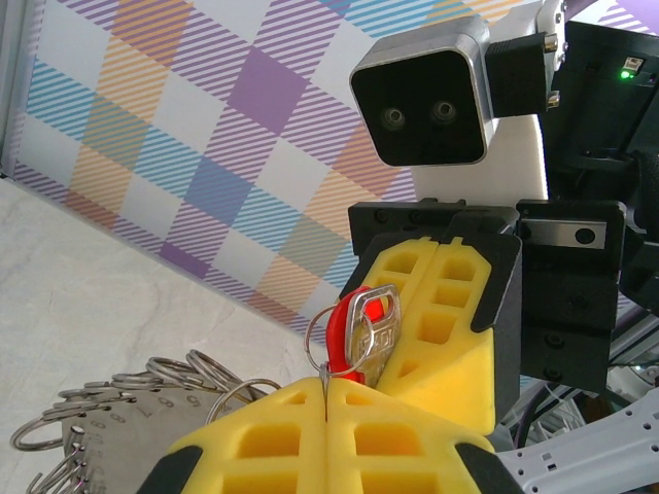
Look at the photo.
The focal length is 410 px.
I want to know how far pixel (81,306) is from the camera.
49.9 cm

In this picture, how far from the camera is pixel (623,432)?
37.0 cm

What's the distance from my viewpoint to pixel (25,67)?
57.1 cm

Give me the direct distance from pixel (550,94) to pixel (586,456).
39.0 cm

